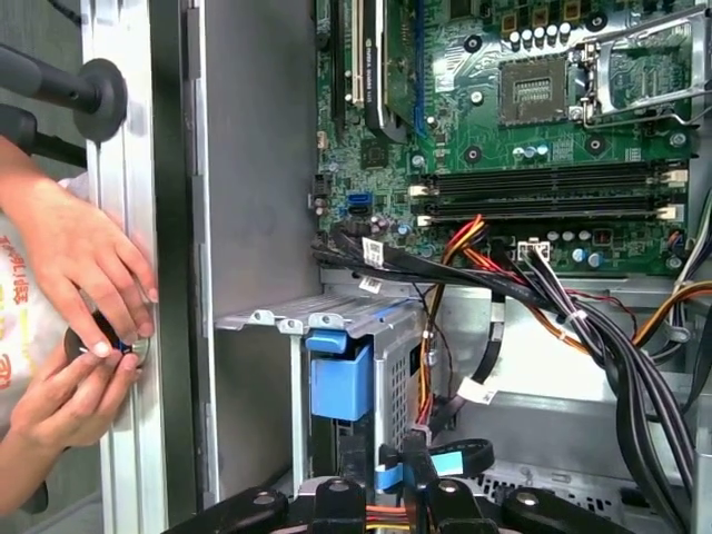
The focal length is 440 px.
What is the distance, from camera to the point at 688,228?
10.16 inches

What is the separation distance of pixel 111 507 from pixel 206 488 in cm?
37.4

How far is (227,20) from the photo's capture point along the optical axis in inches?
9.62

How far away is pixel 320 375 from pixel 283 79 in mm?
210

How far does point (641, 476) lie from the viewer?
180 mm

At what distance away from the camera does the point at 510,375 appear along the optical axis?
31.6 cm

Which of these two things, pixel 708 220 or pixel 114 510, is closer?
pixel 708 220

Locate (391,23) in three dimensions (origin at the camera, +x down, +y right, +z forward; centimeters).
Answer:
(-14.3, 2.1, 25.3)

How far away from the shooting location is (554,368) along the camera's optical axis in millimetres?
305

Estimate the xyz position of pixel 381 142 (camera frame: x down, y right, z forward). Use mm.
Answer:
(-94, 20, 324)

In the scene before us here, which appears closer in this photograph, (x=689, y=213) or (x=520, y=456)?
(x=689, y=213)

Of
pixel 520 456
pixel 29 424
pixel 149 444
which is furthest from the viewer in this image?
pixel 149 444

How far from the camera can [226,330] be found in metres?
0.253

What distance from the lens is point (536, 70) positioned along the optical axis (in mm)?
281

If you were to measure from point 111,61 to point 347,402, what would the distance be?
0.445 metres

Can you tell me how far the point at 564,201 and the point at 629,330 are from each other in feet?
0.307

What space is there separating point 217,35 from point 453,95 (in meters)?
0.157

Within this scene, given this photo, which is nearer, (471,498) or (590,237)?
(471,498)

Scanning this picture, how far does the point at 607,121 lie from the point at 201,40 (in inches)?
9.24

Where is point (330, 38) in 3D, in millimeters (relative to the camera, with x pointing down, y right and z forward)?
(-173, -17, 326)

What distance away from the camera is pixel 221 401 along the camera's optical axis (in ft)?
0.817

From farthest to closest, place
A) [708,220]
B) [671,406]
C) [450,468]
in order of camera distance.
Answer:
[708,220]
[671,406]
[450,468]

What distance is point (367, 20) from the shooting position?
9.99 inches
